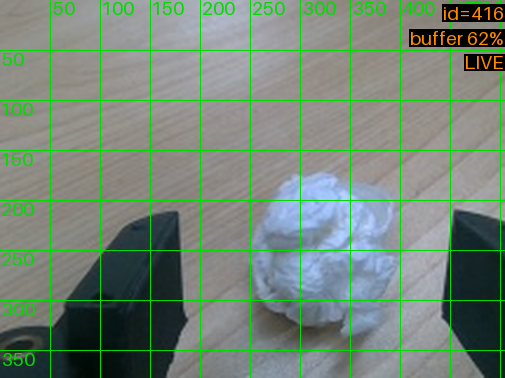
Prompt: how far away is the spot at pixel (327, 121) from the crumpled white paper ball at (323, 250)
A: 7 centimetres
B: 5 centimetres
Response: A

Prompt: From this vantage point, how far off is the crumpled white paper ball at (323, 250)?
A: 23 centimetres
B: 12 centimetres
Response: B

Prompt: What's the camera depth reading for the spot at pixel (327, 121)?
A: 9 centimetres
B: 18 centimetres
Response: B

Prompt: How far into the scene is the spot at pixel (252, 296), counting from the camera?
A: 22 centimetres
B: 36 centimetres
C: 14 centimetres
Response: C

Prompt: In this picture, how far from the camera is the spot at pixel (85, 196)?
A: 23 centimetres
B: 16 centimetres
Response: B

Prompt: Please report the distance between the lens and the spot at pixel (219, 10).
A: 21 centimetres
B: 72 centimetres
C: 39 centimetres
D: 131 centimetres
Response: A

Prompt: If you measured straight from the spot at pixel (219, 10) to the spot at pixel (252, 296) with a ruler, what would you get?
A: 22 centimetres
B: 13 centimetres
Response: B

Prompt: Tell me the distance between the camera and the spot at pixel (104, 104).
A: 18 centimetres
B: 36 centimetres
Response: A

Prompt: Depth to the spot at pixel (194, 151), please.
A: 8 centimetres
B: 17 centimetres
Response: B

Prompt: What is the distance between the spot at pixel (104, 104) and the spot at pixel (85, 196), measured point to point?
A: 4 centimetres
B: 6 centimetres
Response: A

